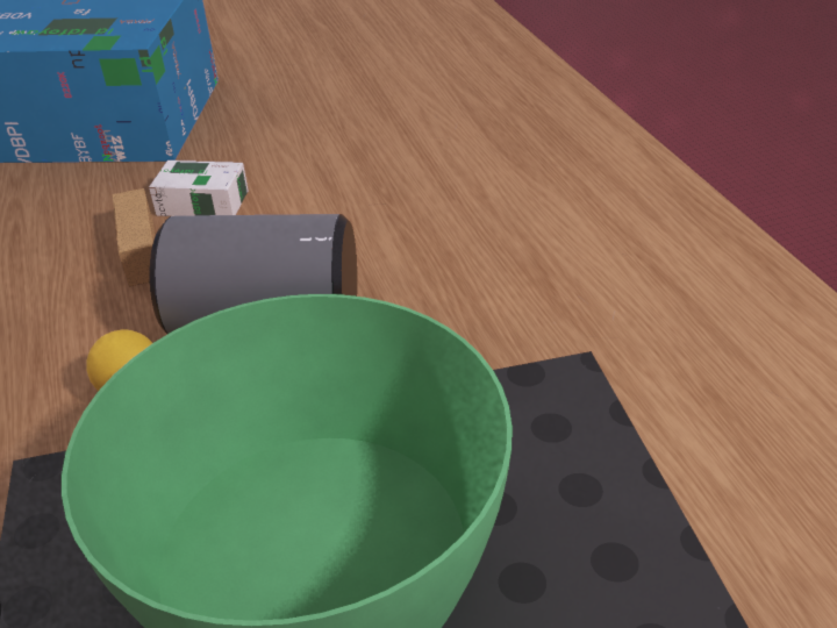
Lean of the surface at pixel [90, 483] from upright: 9 deg
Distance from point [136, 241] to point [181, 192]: 7.4 centimetres
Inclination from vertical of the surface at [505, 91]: 90 deg
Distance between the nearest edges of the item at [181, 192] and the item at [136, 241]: 0.8 centimetres
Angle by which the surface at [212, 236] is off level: 14 deg
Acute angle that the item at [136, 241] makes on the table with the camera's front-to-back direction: 15 deg
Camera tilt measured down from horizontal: 39 deg
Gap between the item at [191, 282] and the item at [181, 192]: 8.5 centimetres
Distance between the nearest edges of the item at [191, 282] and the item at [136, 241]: 2.9 centimetres
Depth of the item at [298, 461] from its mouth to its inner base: 8.1 centimetres
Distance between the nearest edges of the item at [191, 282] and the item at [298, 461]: 4.9 centimetres
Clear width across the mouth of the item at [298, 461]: 18.1 centimetres
